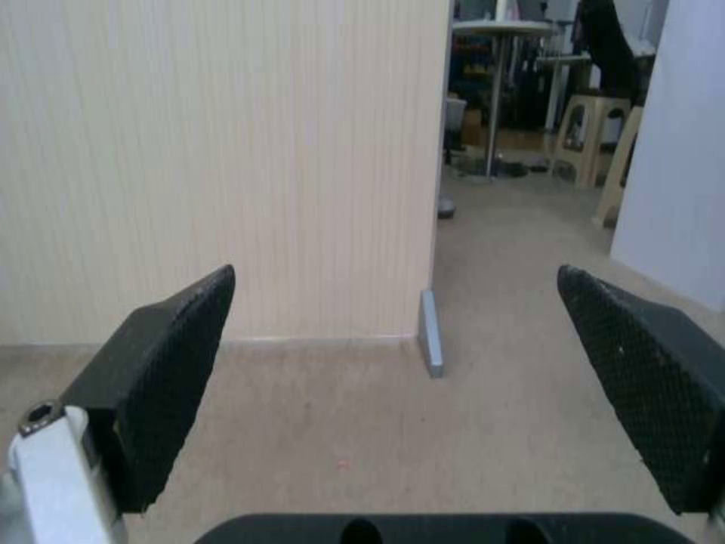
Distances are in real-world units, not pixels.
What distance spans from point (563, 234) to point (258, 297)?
1.377 m

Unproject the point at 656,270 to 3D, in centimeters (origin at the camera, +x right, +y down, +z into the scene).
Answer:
(100.5, -0.1, 124.5)

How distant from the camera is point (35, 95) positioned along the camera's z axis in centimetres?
68.7

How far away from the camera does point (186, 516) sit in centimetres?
55.7

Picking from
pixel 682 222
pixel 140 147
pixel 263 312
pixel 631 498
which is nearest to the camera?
pixel 631 498

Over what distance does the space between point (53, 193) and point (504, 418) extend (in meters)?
0.986

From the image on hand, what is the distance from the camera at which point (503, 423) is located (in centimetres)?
72.7

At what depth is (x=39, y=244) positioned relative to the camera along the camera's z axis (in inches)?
31.00

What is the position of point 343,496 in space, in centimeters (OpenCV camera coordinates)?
(-3.1, 27.3, 59.1)

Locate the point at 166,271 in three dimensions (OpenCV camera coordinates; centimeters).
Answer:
(-44.9, 0.2, 83.8)

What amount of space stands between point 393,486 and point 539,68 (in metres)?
4.833

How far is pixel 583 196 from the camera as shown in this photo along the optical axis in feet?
7.164

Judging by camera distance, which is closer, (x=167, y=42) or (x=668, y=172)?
(x=167, y=42)

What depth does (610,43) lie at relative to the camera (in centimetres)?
256.3

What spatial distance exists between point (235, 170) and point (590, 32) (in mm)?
2924

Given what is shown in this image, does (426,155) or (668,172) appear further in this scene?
(668,172)

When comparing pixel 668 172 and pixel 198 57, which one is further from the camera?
pixel 668 172

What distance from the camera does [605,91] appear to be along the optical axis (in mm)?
2568

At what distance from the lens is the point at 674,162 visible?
1.189 meters

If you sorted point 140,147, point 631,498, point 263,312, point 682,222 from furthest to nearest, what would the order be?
point 682,222 > point 263,312 > point 140,147 > point 631,498

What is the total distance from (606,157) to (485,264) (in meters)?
1.628

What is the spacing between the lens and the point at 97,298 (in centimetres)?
84.7

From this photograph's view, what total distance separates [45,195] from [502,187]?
2168 millimetres
